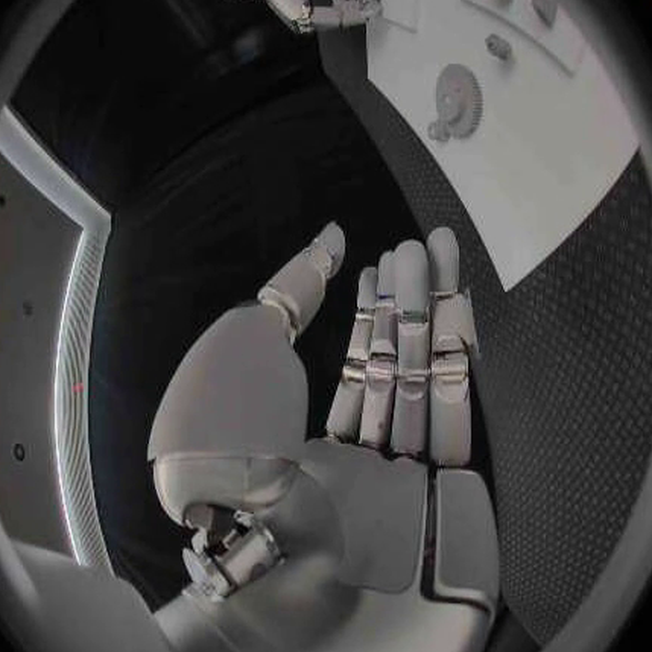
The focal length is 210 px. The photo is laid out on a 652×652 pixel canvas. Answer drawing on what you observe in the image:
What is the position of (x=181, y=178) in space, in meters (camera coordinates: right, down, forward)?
(-0.910, -0.749, 0.966)

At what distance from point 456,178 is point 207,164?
1309 mm

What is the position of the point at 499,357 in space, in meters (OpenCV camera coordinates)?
(0.215, 0.033, 0.201)

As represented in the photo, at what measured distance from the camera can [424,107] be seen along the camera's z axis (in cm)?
18.8

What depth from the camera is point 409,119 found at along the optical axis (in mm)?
232

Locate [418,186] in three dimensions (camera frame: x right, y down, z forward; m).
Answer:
(0.157, -0.186, 0.293)

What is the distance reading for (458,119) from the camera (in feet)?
0.443

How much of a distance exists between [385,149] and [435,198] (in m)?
0.189

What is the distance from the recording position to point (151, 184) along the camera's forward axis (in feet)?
3.367

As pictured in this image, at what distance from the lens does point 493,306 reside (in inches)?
7.70

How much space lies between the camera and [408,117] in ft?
0.765

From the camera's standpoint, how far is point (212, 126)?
103.0cm

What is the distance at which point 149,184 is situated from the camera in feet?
3.384

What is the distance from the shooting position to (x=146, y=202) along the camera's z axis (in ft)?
3.170

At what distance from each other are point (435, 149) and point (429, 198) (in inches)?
2.88
